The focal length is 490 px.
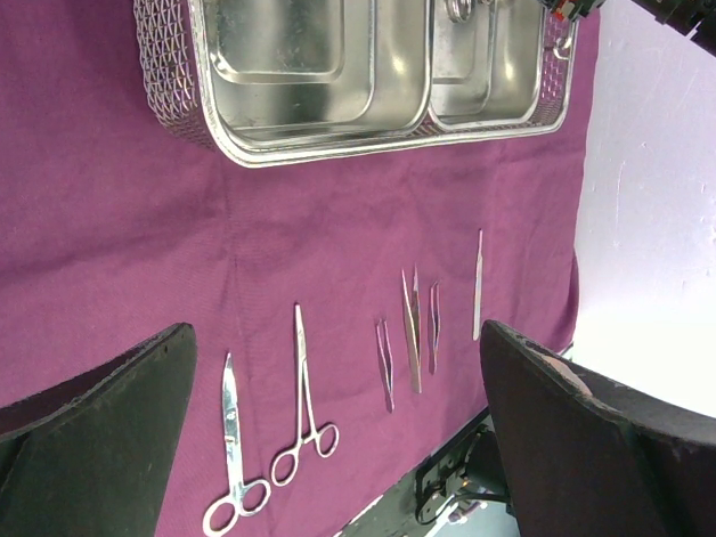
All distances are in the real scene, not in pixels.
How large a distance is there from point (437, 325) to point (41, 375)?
0.34m

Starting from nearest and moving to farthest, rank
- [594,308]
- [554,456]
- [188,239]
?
[554,456]
[188,239]
[594,308]

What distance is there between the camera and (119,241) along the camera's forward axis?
23.9cm

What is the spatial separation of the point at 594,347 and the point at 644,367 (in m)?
0.07

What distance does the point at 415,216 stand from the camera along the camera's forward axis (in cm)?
41.2

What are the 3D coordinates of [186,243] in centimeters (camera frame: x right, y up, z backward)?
(-9.4, 1.4, -26.6)

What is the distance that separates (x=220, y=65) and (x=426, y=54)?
0.12 meters

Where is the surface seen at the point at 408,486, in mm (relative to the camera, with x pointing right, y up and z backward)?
(52, -226, -510)

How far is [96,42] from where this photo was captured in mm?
213

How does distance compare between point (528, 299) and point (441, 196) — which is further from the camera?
point (528, 299)

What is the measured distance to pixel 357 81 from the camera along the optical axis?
320mm

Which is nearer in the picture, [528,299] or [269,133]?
[269,133]

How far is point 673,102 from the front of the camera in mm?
599

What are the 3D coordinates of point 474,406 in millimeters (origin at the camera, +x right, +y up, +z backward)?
(136, -161, -580)

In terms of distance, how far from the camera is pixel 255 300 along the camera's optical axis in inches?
12.21

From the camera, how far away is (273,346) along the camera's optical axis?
330 millimetres

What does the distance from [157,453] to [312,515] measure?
0.33 meters

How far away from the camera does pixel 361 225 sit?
14.46 inches

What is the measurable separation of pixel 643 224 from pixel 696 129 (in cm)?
13.1

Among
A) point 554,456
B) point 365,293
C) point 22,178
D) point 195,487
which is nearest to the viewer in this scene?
point 554,456

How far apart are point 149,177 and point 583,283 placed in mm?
681

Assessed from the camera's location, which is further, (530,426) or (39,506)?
(530,426)

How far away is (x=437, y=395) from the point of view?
506 mm
